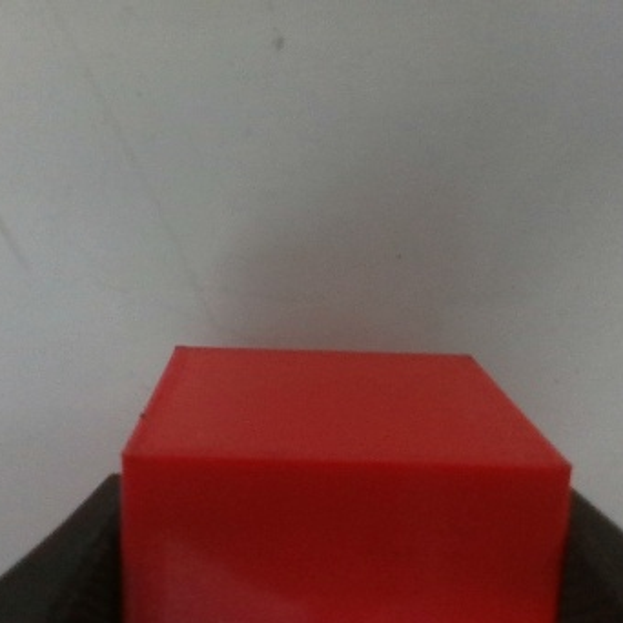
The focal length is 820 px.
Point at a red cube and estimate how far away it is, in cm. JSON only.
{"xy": [345, 483], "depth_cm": 9.4}
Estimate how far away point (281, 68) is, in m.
0.145
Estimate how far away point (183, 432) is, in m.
0.102
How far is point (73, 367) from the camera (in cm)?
15.2
